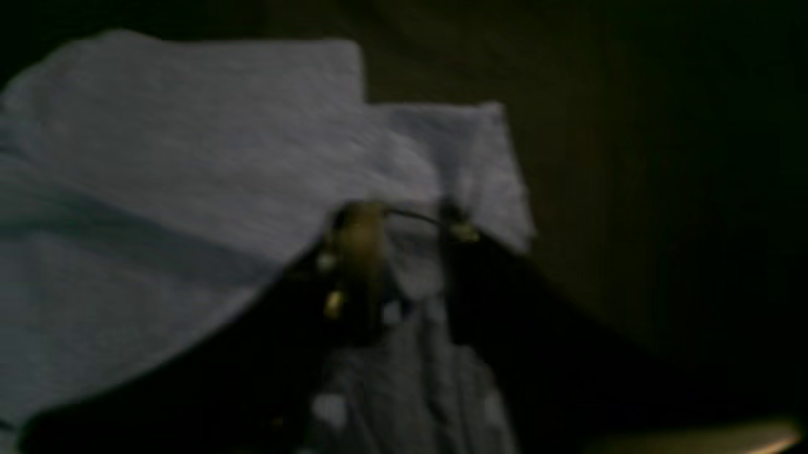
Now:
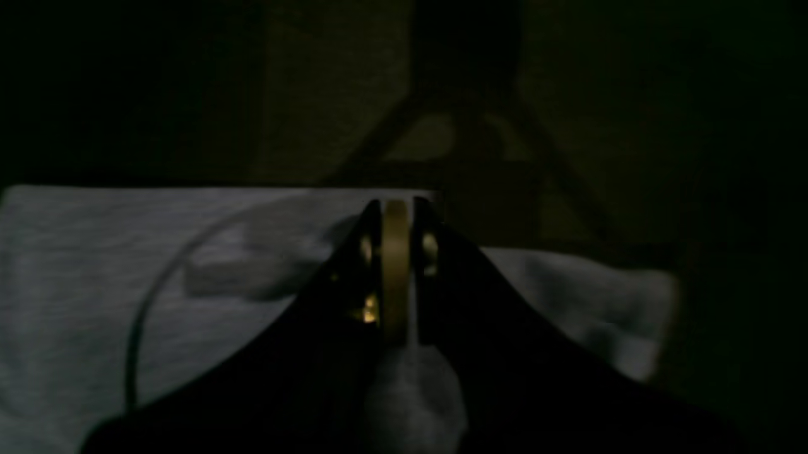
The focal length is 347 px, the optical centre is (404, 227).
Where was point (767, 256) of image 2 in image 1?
[572, 161]
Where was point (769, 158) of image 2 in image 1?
[556, 107]
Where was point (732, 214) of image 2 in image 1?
[544, 136]
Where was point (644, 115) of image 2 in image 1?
[479, 81]
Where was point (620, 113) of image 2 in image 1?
[465, 79]
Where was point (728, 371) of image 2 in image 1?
[571, 237]
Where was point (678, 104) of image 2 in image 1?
[497, 77]
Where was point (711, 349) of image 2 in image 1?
[555, 220]
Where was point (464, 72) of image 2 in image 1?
[375, 54]
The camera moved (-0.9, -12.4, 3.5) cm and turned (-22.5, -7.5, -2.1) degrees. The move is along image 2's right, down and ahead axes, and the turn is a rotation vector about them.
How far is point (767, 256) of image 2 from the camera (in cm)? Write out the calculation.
In image 1: (572, 161)
Lens distortion: small
Without the rotation = (572, 161) rotated by (22.5, 7.5, 2.1) degrees = (676, -5)
Disparity in y = -5 − 256 = -261 px
Pixels from centre = -5 − 227 = -232 px
Depth = (focal length × move down − pixels from centre × move ahead) / disparity = (347 × (-12.4) − (-232) × 3.5) / (-261) = (-4302.8 − (-812)) / (-261) = -3490.8 / (-261) = 13.4 cm
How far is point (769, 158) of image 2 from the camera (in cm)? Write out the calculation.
In image 1: (556, 107)
Lens distortion: small
Without the rotation = (556, 107) rotated by (22.5, 7.5, 2.1) degrees = (676, -92)
Disparity in y = -92 − 158 = -250 px
Pixels from centre = -92 − 227 = -319 px
Depth = (focal length × move down − pixels from centre × move ahead) / disparity = (347 × (-12.4) − (-319) × 3.5) / (-250) = (-4302.8 − (-1116.5)) / (-250) = -3186.3 / (-250) = 12.7 cm
